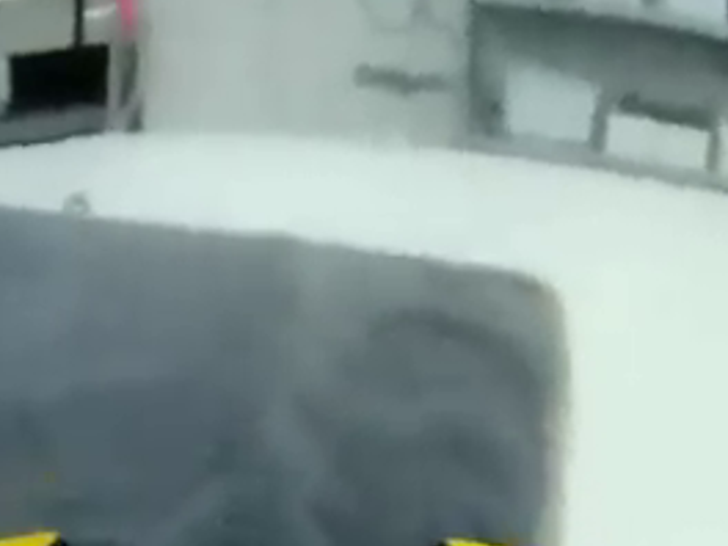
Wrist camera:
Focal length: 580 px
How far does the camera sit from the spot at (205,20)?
107.8 in

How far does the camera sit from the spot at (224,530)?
4.9 in

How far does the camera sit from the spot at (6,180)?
24.9 in

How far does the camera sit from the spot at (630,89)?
95.3 in

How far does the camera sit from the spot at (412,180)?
27.0 in

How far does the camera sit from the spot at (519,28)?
97.3 in

